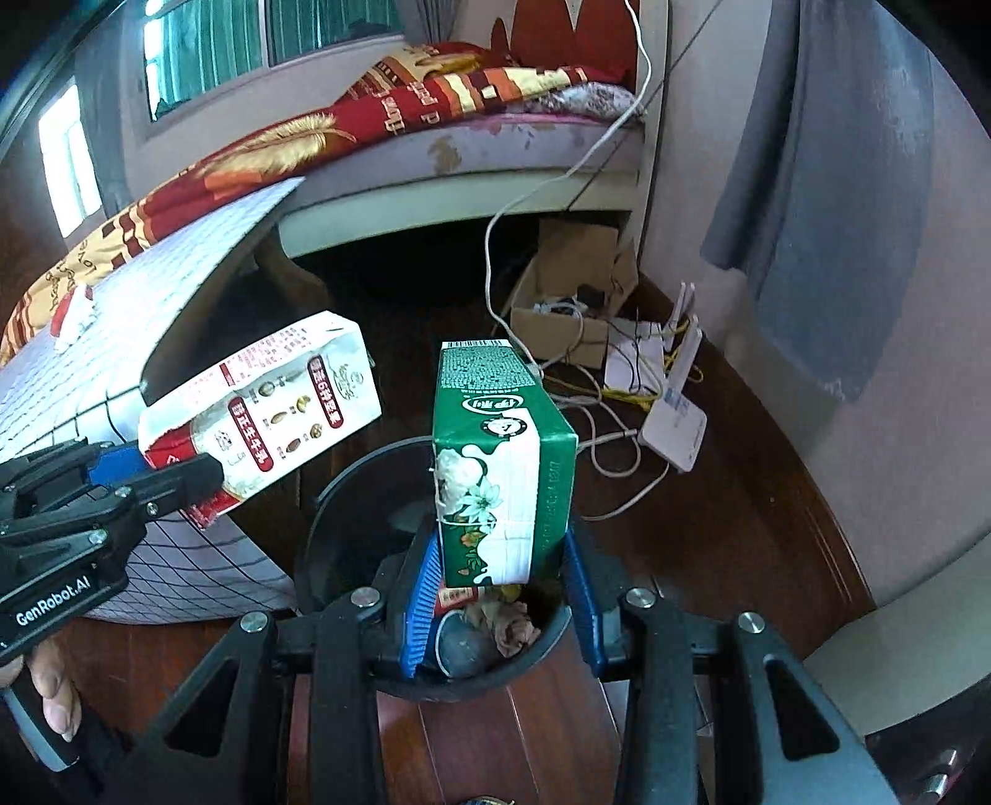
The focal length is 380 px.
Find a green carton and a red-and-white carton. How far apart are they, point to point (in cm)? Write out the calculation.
Green carton: at (502, 459), depth ≈ 9.1 cm
Red-and-white carton: at (267, 415), depth ≈ 13.4 cm
Difference in the image plane ≈ 9.6 cm
Depth difference = 13.4 − 9.1 = 4.3 cm
Straight-line distance = √(difference in the image plane² + depth difference²) = √(9.6² + 4.3²) = 10.5 cm
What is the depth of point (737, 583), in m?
0.474
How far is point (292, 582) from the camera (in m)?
0.318
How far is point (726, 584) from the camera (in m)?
0.476
